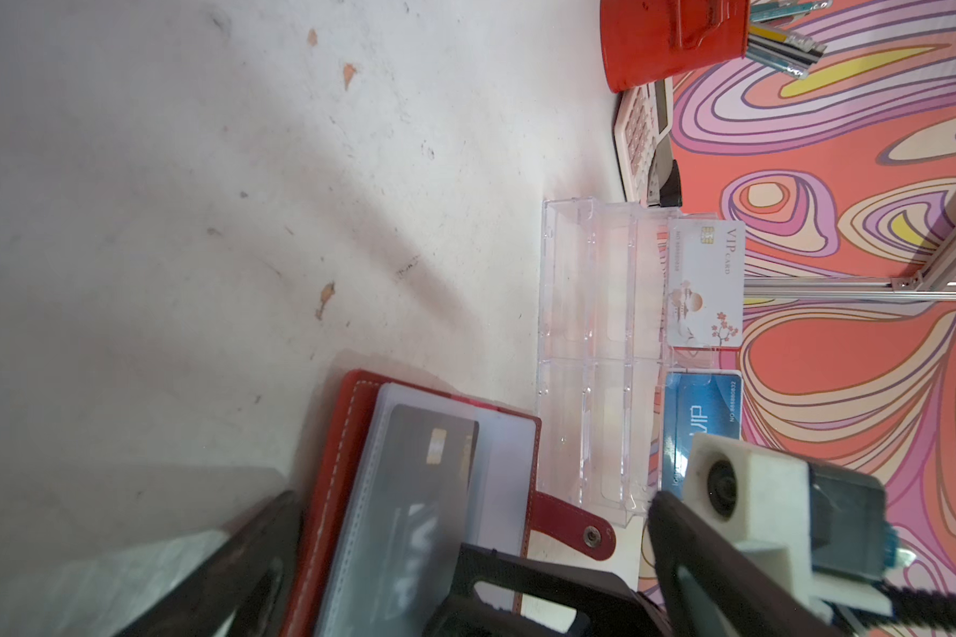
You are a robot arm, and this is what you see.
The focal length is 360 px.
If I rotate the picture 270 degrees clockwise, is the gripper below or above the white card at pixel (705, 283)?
below
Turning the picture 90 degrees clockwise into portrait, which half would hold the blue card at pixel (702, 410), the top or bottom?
bottom
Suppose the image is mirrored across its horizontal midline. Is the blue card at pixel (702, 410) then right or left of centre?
right
